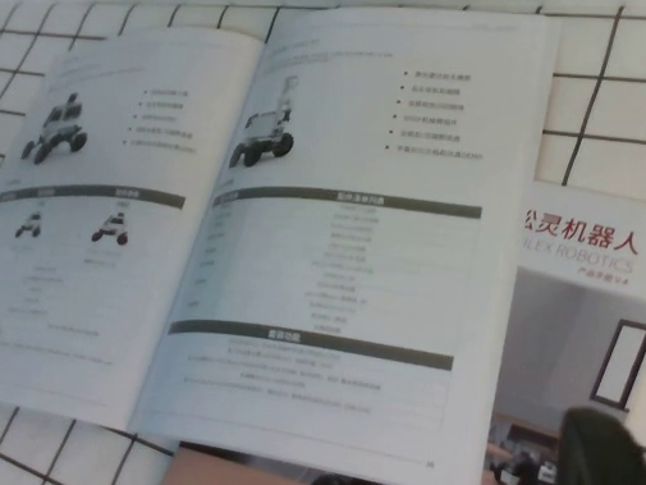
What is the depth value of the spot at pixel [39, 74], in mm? approximately 628 mm
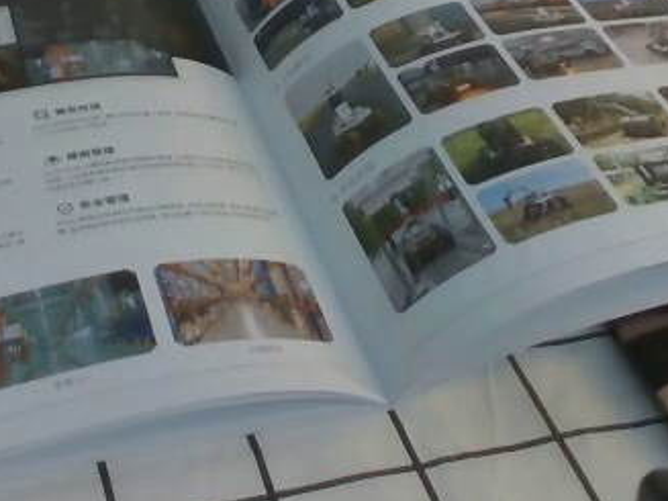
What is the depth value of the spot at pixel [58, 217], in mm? approximately 432 mm
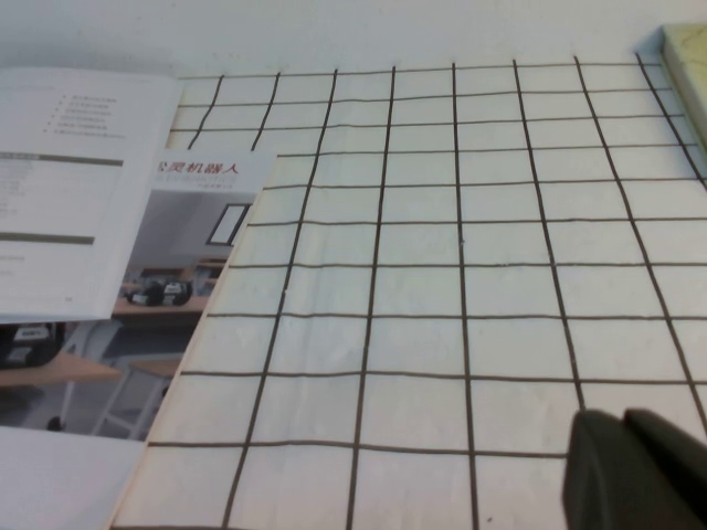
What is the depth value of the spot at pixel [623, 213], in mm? approximately 396 mm
